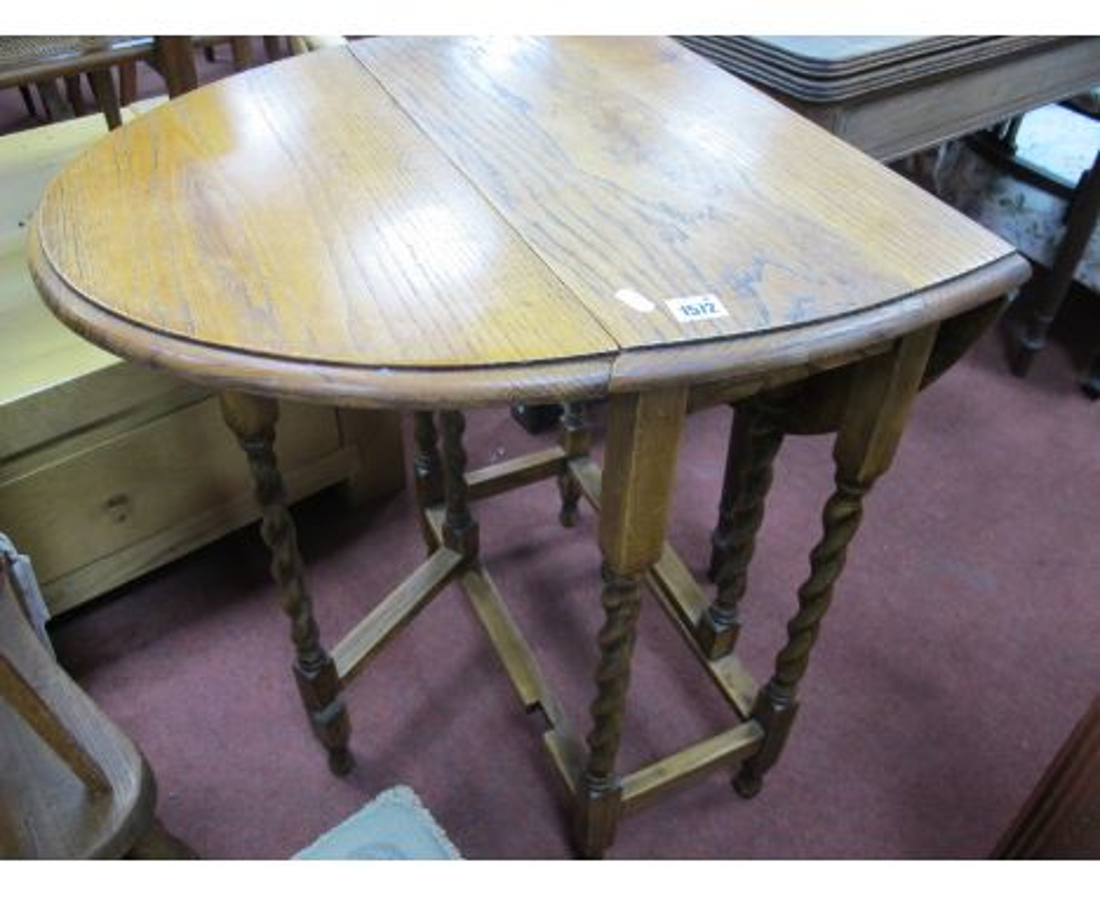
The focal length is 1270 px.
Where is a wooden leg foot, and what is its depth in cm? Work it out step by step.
Pixel: (327, 713)
Edges: (313, 671), (344, 774)
Size in the image = √((344 - 313)² + (774 - 671)²) = 108 px
True size ≈ 17.4 cm
Distance = focal length · true size / size in the image = 1270 · 17.4 / 108 = 204.6 cm
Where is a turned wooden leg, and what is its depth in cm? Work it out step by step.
Pixel: (621, 586)
Edges: (588, 854), (649, 393)
Size in the image = √((649 - 588)² + (854 - 393)²) = 465 px
True size ≈ 53.6 cm
Distance = focal length · true size / size in the image = 1270 · 53.6 / 465 = 146.4 cm
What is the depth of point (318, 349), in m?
1.268
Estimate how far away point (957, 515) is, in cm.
271.3
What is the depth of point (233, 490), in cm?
236.2
